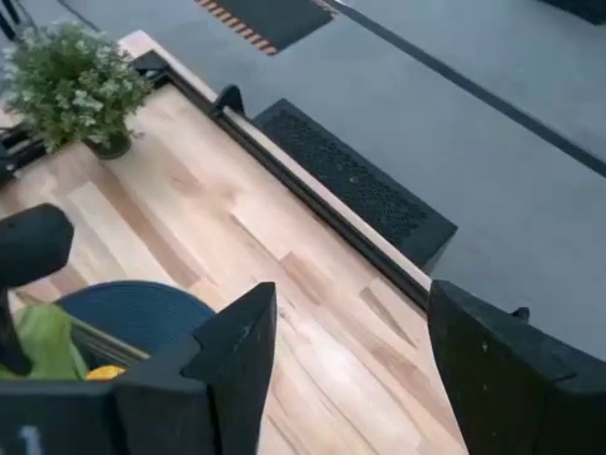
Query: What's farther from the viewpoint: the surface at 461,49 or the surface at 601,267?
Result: The surface at 461,49 is deeper.
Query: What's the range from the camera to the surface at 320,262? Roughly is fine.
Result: About 61 cm.
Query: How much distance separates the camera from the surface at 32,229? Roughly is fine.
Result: The camera is 25 cm from the surface at 32,229.
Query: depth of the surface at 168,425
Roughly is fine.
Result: Approximately 5 cm.
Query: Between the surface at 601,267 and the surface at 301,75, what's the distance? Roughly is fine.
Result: Around 157 cm.
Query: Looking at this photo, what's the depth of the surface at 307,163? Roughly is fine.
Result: Depth: 106 cm.
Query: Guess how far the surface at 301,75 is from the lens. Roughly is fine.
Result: Its depth is about 208 cm.
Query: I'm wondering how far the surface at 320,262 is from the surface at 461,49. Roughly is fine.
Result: About 200 cm apart.
